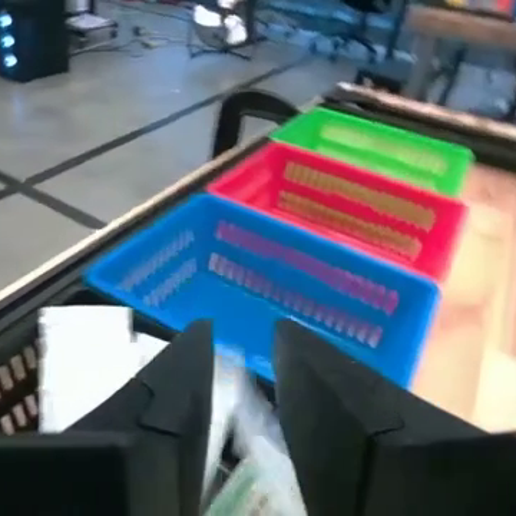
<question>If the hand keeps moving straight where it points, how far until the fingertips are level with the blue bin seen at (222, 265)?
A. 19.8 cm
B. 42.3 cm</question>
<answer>A</answer>
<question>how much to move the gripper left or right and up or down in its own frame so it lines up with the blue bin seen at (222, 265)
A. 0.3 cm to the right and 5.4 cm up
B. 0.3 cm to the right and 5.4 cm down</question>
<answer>B</answer>
